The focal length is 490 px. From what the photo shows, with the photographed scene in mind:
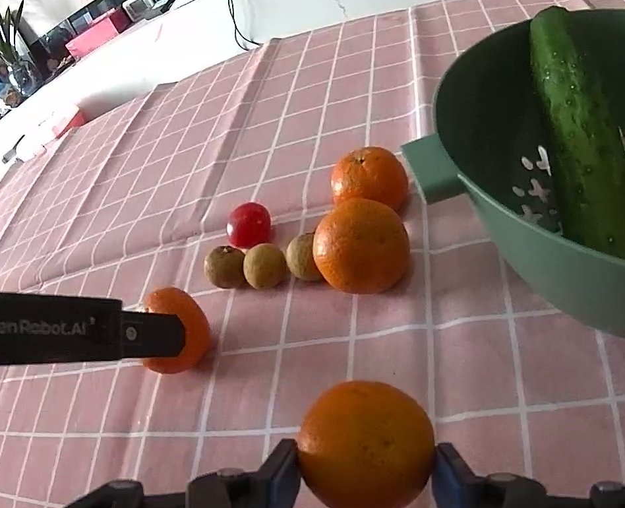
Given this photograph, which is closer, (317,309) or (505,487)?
(505,487)

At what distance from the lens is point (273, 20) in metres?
1.589

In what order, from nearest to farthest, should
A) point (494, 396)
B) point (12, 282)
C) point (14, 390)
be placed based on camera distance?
1. point (494, 396)
2. point (14, 390)
3. point (12, 282)

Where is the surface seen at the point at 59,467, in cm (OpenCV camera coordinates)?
(-16.1, 12.3, 25.6)

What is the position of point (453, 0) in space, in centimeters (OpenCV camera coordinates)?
(14.3, -28.4, 47.8)

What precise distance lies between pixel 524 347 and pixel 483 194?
82 mm

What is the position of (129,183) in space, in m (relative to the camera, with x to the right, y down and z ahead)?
(-0.177, -0.072, 0.455)

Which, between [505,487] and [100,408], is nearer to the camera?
[505,487]

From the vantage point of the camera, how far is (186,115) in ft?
1.660

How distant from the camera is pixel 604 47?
0.735 ft

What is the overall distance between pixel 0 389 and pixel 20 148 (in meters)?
1.879

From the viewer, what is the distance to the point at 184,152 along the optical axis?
445 millimetres

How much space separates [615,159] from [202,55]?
1760 millimetres

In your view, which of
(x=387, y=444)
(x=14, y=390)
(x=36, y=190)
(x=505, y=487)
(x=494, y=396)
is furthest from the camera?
(x=36, y=190)

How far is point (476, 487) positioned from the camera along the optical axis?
8.8cm

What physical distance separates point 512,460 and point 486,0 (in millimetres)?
468

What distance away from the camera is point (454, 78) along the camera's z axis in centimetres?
21.1

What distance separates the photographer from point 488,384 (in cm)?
19.0

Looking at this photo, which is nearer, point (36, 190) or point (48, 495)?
point (48, 495)

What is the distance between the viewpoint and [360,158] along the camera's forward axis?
0.871 ft

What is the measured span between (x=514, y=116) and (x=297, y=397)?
18.2 centimetres

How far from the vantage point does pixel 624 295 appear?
126mm

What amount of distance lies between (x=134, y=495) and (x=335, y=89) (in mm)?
384
